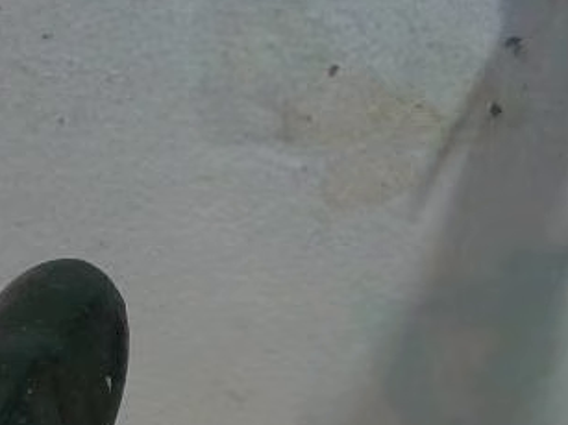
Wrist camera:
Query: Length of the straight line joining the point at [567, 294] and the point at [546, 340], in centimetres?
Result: The distance is about 2.5 cm.
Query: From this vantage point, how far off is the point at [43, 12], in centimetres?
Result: Around 24.3 cm.
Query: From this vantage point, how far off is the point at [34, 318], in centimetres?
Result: Depth: 8.4 cm.
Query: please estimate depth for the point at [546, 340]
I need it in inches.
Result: Roughly 13.3 in.
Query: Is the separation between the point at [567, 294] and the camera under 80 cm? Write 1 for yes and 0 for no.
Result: 1
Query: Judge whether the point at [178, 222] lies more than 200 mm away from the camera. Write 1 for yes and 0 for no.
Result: 1
